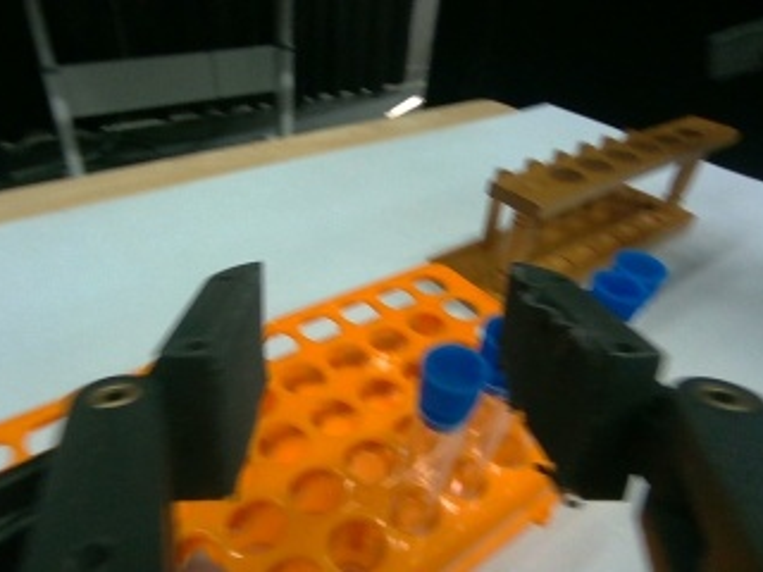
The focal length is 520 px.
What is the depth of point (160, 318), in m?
0.31
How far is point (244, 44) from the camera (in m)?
2.19
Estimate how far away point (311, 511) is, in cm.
16.9
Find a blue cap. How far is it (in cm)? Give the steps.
Position in the image: (456, 372)
Opposite edges: (427, 425), (465, 348)
Span in the image = √((465 − 427)² + (425 − 348)²) = 86 px
Real span ≈ 2.2 cm
Depth = focal length × real span ÷ span in the image = 520 × 2.2 ÷ 86 = 13.3 cm
